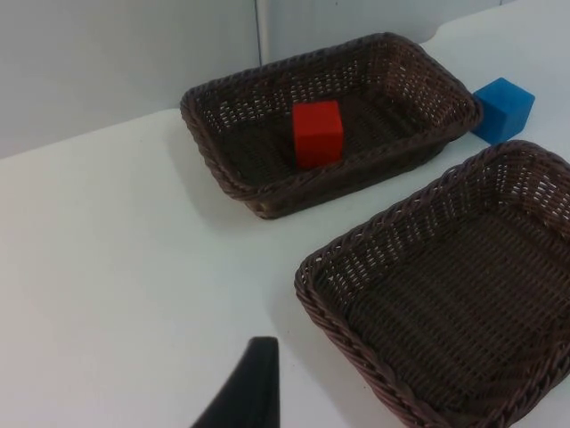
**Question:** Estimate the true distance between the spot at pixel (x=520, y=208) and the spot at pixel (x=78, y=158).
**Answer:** 19.5 in

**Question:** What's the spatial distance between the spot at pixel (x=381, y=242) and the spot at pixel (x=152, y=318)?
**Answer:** 8.7 in

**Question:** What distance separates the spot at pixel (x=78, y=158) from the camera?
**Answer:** 25.6 in

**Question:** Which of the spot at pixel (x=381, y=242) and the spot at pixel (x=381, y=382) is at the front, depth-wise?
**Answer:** the spot at pixel (x=381, y=382)

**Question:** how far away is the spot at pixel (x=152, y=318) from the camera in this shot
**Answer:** 19.9 in

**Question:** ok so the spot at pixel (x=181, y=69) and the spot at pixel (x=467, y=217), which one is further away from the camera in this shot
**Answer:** the spot at pixel (x=181, y=69)

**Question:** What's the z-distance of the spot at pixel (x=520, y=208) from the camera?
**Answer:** 21.9 in

